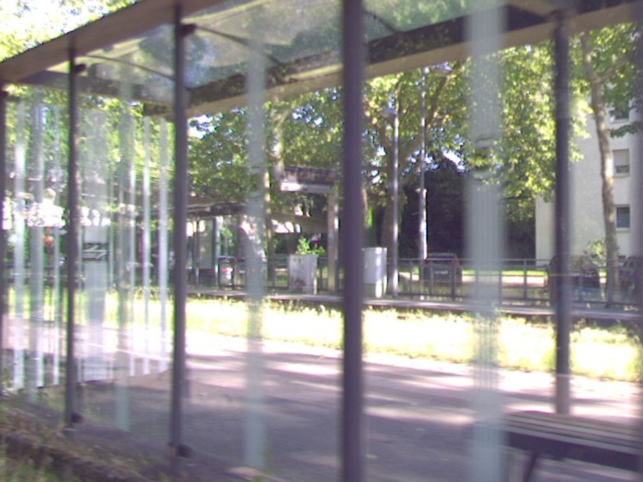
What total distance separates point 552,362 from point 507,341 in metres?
0.94

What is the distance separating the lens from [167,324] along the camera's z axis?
7417 mm

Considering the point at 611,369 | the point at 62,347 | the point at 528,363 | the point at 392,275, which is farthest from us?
the point at 392,275

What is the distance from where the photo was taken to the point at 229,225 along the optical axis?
3915mm

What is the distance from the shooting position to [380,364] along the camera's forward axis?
1064 cm

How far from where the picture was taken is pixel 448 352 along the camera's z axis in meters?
11.1

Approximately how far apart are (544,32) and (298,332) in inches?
473

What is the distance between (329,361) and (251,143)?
7573mm

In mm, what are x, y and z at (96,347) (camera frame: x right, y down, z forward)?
(-1701, 810, 7034)

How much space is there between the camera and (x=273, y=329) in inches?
601

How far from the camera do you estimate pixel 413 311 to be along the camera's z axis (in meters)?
16.7

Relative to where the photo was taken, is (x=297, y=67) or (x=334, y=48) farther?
(x=297, y=67)

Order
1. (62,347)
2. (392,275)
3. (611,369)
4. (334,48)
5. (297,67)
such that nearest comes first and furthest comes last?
(334,48) < (297,67) < (62,347) < (611,369) < (392,275)

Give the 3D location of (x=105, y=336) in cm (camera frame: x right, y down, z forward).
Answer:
(-163, 72, 702)

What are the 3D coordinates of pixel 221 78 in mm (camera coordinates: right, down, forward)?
(-748, -1256, 6904)

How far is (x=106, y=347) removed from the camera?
23.1 ft

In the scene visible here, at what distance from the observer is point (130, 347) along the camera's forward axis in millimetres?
7190

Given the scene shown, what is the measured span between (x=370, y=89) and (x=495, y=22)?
0.73 meters

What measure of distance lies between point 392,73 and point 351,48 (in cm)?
236

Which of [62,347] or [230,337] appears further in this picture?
[230,337]

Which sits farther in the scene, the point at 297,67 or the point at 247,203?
the point at 297,67

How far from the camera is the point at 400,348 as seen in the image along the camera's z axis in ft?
38.1

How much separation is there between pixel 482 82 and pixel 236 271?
5.14 feet
